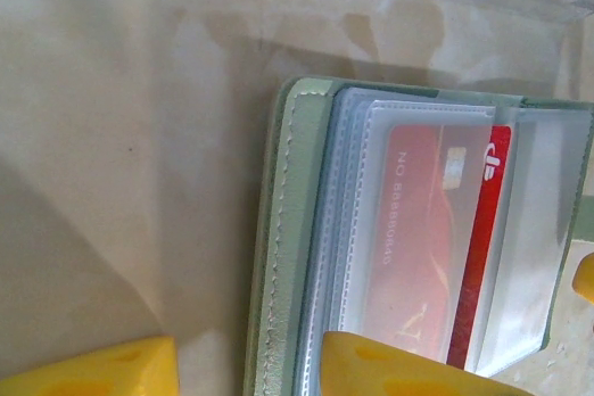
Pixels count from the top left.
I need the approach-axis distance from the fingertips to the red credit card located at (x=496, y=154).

approx. 1.9 in

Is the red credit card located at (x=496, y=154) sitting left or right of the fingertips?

right

